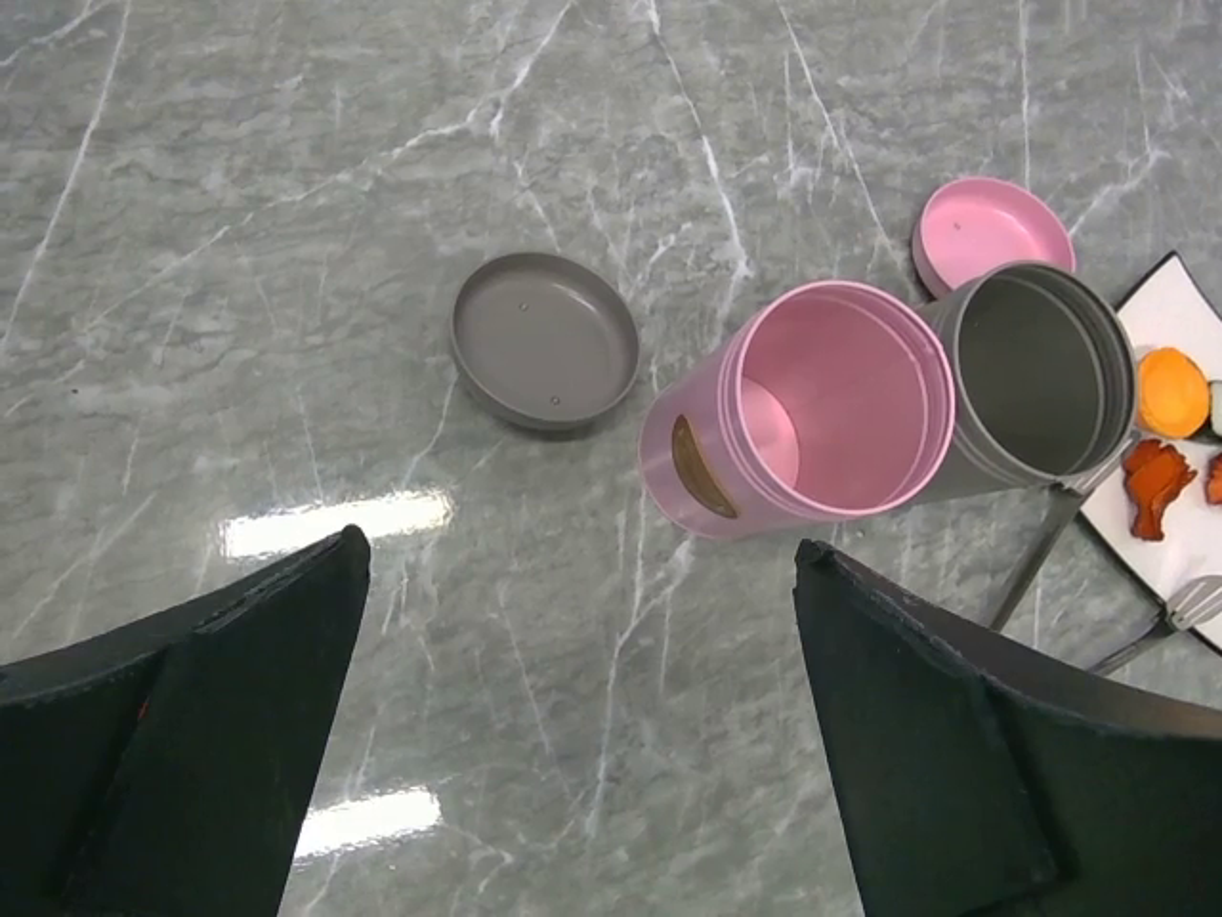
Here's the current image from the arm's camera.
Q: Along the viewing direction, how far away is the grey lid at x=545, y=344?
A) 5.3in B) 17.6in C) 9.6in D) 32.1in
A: B
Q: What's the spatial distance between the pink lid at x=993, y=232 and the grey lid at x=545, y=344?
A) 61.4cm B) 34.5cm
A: B
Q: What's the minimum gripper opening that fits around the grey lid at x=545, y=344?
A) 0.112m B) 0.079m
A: A
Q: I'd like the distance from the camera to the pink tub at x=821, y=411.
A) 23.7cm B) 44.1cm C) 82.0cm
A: B
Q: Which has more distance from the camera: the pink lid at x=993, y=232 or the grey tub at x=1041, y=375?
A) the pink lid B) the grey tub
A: A
